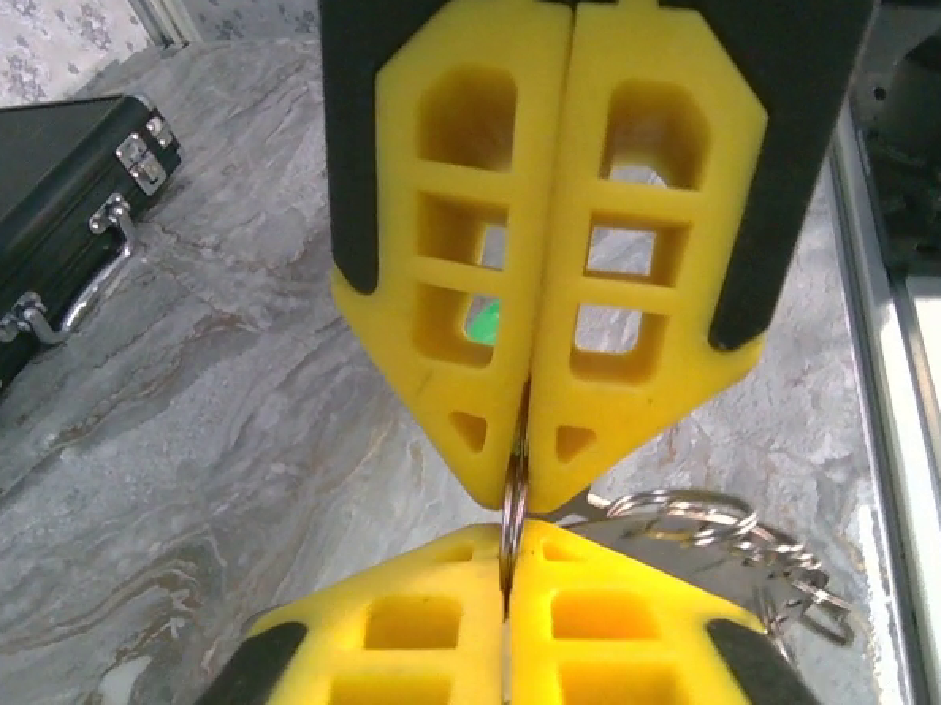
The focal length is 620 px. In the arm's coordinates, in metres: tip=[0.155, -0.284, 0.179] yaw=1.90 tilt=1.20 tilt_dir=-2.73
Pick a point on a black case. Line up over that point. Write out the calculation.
Black case: pixel (72, 170)
Spot straight below the gripper: (502, 559)
Offset right in the image ≈ -0.310 m
Offset up in the image ≈ 0.315 m
Image right, in the arm's axes = (cos(yaw), sin(yaw)) = (cos(1.90), sin(1.90)) = (-0.323, 0.946)
Image up, in the arm's axes = (-sin(yaw), cos(yaw)) = (-0.946, -0.323)
Move = offset right × image right + offset up × image up = -0.310 × (-0.323, 0.946) + 0.315 × (-0.946, -0.323) = (-0.198, -0.395) m
Target = tip + move = (0.155, -0.284) + (-0.198, -0.395) = (-0.043, -0.679) m
Distance to move = √((-0.198)² + (-0.395)²) = 0.442 m
Lined up before moving (within 0.02 m)? 0.442 ≥ 0.02, so no
